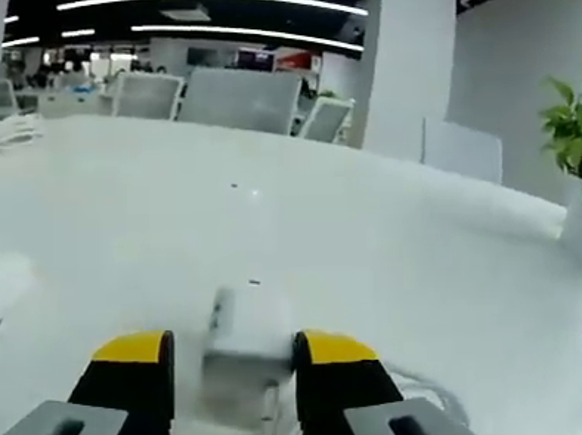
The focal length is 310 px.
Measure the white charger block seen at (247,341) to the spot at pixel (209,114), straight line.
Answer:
1154 mm or so.
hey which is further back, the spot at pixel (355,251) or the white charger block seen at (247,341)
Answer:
That would be the spot at pixel (355,251).
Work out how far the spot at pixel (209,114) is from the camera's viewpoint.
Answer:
The camera is 1133 mm from the spot at pixel (209,114).
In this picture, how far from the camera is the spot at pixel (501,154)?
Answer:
1153 mm from the camera.
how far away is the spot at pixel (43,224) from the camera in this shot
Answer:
Roughly 215 mm from the viewpoint.
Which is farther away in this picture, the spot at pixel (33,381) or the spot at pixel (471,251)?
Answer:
That would be the spot at pixel (471,251).
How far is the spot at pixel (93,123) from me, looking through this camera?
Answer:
About 744 mm.
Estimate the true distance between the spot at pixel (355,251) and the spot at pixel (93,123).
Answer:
Looks like 827 mm.
